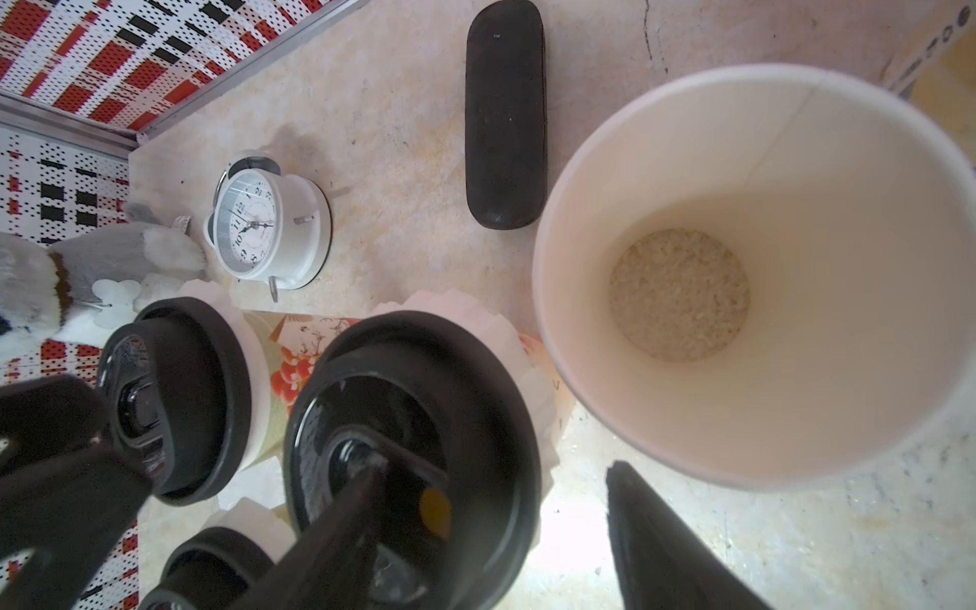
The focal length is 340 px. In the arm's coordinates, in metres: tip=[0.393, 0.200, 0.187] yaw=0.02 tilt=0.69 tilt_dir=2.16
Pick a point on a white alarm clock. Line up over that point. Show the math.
White alarm clock: pixel (269, 223)
Going straight down, the gripper lands at: (493, 494)
Gap right in the image ≈ -0.299 m
Gap up in the image ≈ 0.143 m
Image right, in the arm's axes = (cos(yaw), sin(yaw)) = (cos(0.02), sin(0.02)) = (1.000, 0.020)
Image up, in the arm's axes = (-sin(yaw), cos(yaw)) = (-0.020, 1.000)
Move = gap right * image right + gap up * image up = -0.299 * (1.000, 0.020) + 0.143 * (-0.020, 1.000) = (-0.302, 0.137) m
Target = tip + move = (0.393, 0.200) + (-0.302, 0.137) = (0.091, 0.337) m
Length of the move = sqrt((-0.302)^2 + 0.137^2) = 0.332 m
Lined up before moving (within 0.02 m)? 0.332 >= 0.02, so no
